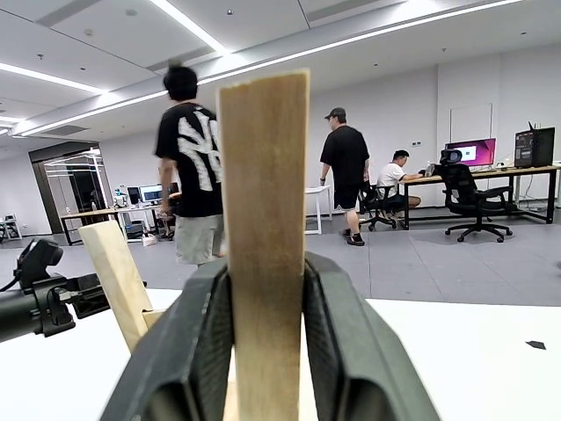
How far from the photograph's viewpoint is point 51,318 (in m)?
0.26

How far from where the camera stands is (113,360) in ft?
1.26

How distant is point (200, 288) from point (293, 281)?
2.7 cm

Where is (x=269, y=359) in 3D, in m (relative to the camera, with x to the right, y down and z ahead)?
(-0.004, 0.048, 0.083)

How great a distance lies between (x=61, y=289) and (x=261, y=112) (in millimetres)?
310

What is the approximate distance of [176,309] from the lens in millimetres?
66

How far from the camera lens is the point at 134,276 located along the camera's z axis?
23.7cm

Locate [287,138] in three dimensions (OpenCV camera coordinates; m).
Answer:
(0.002, -0.019, 0.073)

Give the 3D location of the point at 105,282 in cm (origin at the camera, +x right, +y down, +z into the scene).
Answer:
(-14.6, 6.0, 21.7)

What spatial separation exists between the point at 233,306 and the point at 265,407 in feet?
0.13

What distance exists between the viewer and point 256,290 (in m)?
0.08

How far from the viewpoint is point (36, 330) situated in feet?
0.82

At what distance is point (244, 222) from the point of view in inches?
2.99

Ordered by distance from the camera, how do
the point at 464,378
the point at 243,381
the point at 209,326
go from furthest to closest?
the point at 464,378, the point at 243,381, the point at 209,326

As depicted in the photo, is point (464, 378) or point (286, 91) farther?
point (464, 378)

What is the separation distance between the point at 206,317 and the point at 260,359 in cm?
3.2

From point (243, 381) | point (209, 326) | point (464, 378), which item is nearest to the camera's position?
point (209, 326)

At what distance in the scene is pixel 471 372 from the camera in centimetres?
28.7

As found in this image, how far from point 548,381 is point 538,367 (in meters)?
0.02

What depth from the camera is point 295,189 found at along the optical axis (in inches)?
2.91

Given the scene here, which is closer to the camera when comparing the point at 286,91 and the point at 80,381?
the point at 286,91

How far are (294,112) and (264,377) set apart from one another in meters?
0.08
